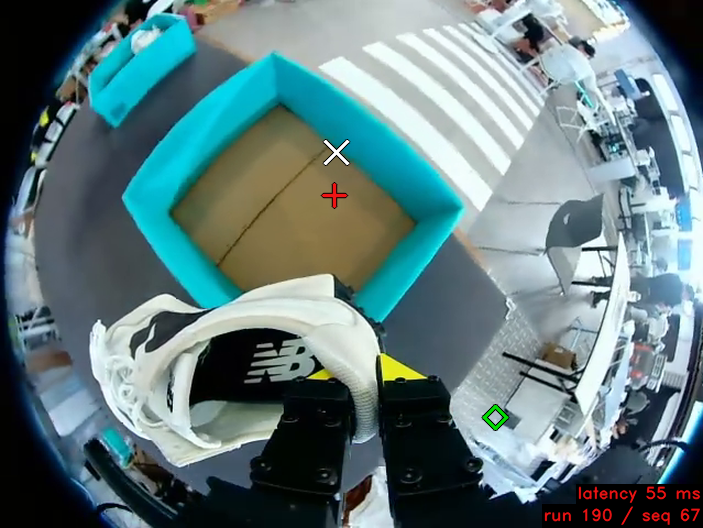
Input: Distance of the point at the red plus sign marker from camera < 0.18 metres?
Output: No.
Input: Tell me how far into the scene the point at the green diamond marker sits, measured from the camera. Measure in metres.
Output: 1.35 metres.
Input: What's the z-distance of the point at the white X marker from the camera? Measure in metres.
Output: 0.37 metres.
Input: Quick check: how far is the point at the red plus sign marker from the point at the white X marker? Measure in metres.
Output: 0.08 metres.
